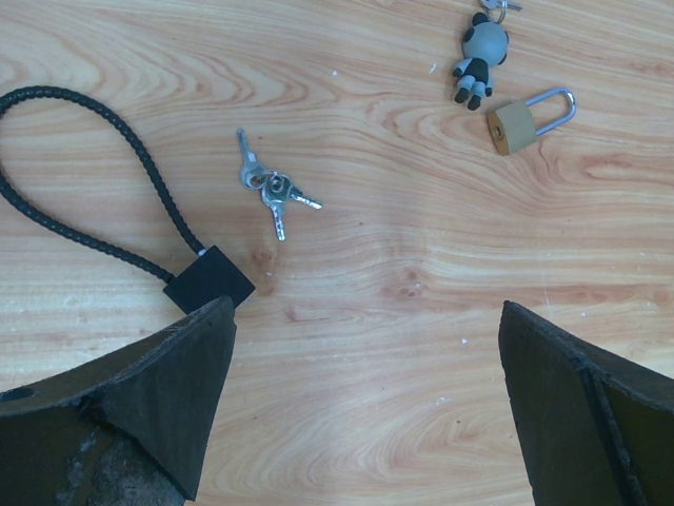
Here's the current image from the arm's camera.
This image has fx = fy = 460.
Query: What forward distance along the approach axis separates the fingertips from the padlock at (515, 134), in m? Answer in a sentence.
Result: Projected onto the approach axis, the distance from the fingertips to the padlock at (515, 134) comes to 0.164 meters.
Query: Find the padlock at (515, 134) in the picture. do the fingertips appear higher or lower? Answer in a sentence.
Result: In the picture, the fingertips appear lower than the padlock at (515, 134).
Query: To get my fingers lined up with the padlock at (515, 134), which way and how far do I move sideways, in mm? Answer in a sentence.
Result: The side offset from the fingertips to the padlock at (515, 134) works out to 94 millimeters right.
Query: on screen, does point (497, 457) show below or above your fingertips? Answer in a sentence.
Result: Point (497, 457) appears below the fingertips in the image.
